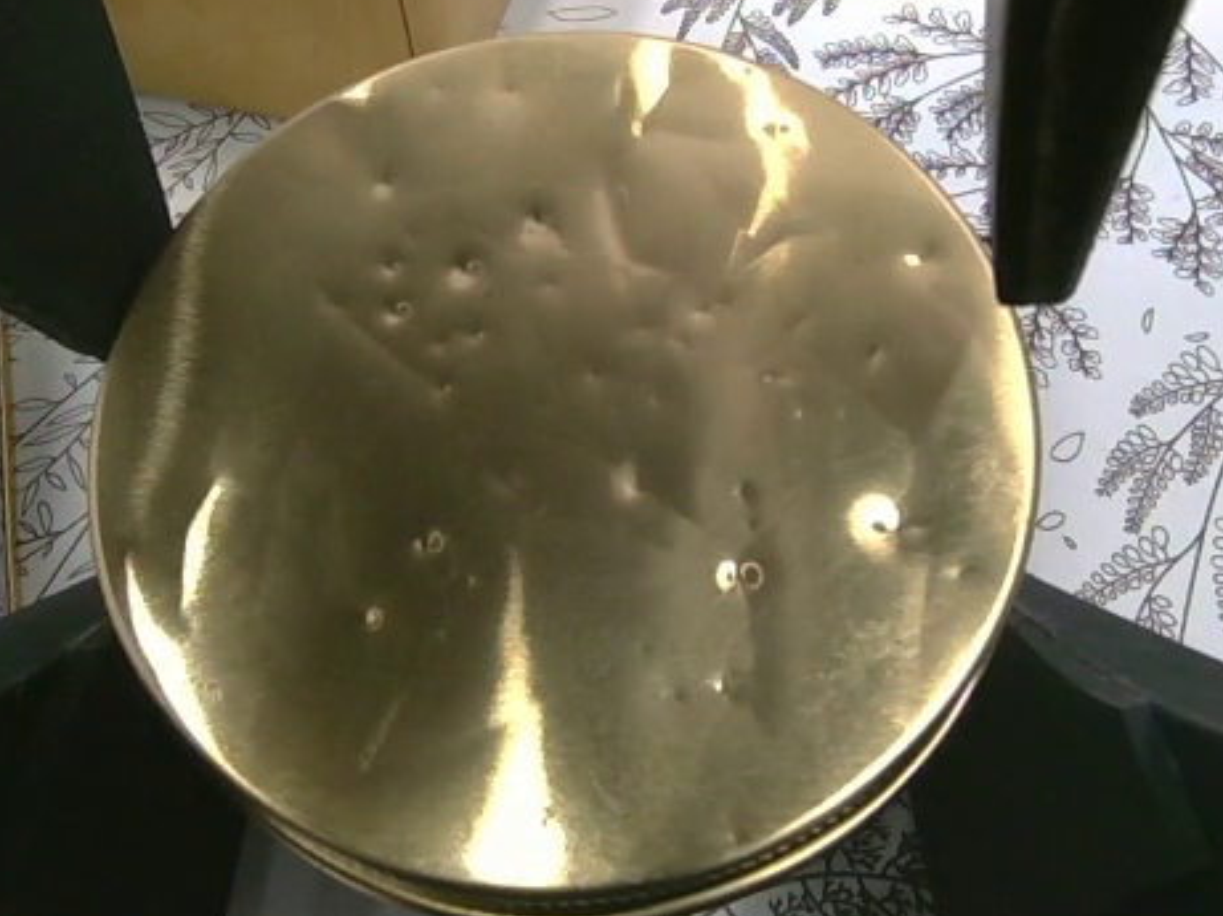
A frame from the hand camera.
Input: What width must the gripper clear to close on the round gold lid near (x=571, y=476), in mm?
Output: 79 mm
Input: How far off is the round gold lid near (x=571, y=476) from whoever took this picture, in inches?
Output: 3.4 in
